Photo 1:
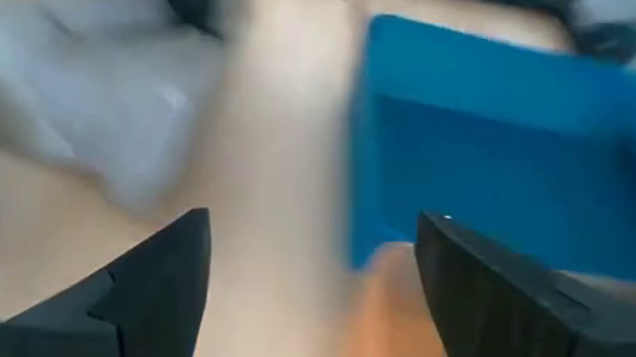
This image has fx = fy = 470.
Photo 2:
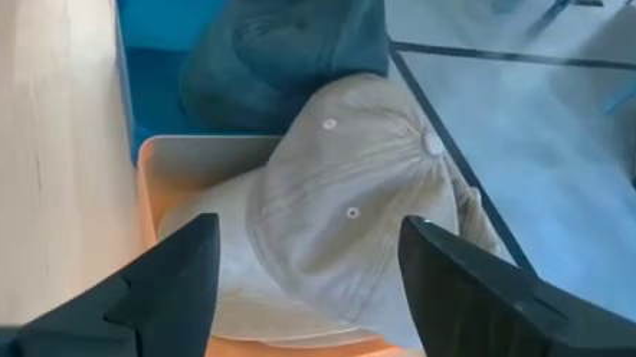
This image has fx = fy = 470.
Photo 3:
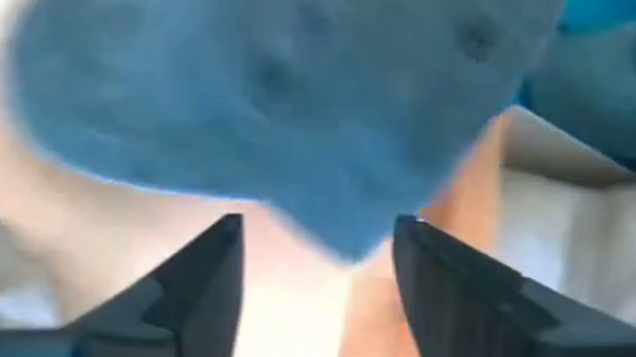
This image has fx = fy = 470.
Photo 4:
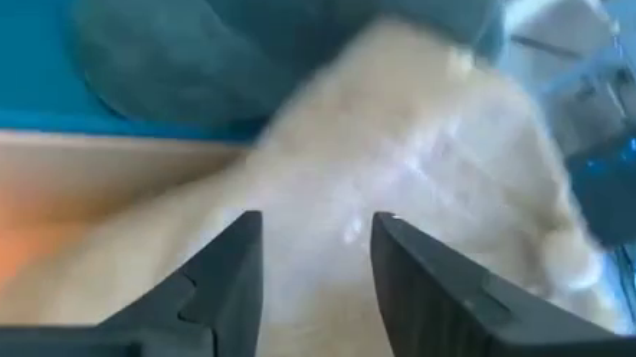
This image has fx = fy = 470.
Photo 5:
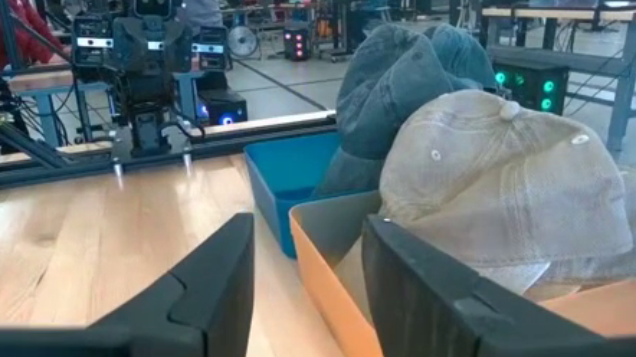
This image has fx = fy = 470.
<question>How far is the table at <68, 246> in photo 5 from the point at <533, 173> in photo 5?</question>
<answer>Looks like 44.6 centimeters.</answer>
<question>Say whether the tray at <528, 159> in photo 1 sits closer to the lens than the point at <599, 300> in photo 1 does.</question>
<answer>No</answer>
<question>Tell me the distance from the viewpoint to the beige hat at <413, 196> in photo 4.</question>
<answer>About 14.7 centimeters.</answer>
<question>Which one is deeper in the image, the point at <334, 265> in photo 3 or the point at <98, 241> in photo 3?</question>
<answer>Farther: the point at <334, 265> in photo 3</answer>
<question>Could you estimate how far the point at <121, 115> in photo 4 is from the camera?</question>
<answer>That's 22.5 centimeters.</answer>
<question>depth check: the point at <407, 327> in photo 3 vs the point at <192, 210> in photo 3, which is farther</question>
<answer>The point at <407, 327> in photo 3 is the farther one.</answer>
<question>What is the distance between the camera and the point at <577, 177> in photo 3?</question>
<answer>The depth is 37.8 centimeters.</answer>
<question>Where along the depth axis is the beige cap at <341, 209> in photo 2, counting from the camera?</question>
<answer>Somewhere near 29.8 centimeters.</answer>
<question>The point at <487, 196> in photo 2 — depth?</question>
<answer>Roughly 198.9 centimeters from the viewpoint.</answer>
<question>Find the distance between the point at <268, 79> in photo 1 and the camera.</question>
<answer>The camera is 36.6 centimeters from the point at <268, 79> in photo 1.</answer>
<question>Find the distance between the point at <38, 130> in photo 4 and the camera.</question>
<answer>Roughly 14.1 centimeters.</answer>
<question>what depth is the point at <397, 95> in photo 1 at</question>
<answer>I'd say 38.6 centimeters.</answer>
